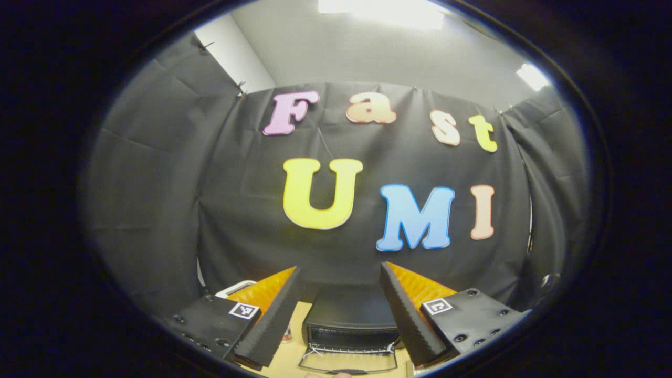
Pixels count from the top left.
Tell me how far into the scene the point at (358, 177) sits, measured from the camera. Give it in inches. approximately 27.9in
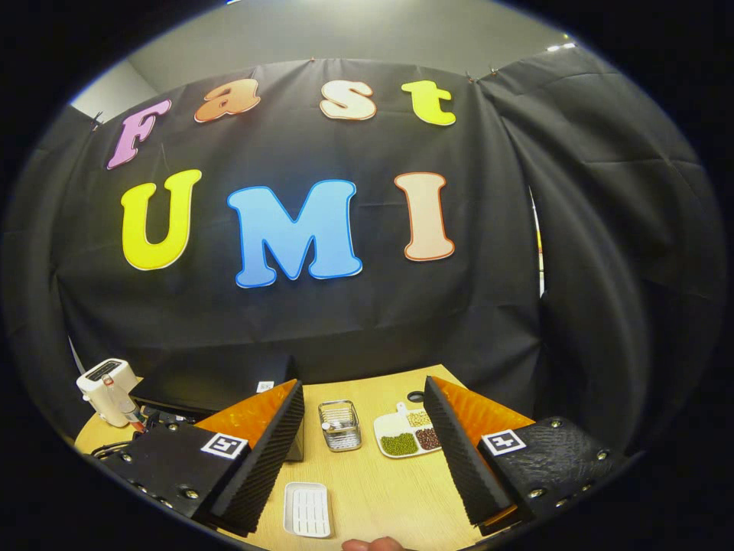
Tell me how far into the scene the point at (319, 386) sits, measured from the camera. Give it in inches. approximately 24.1in
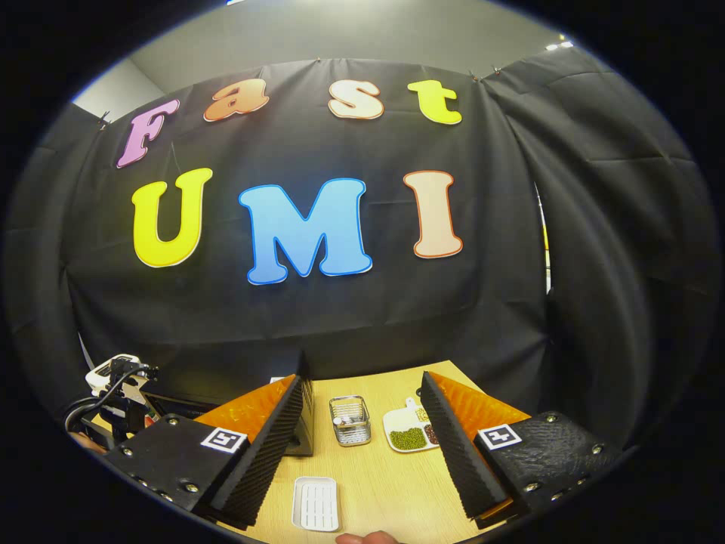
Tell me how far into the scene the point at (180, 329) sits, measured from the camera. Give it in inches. approximately 21.1in
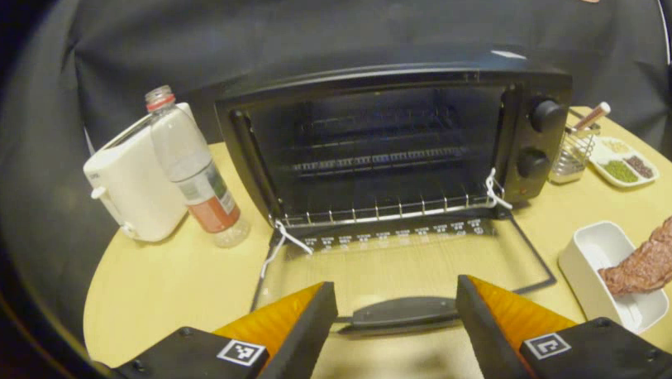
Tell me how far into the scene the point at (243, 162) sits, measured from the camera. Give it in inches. approximately 10.4in
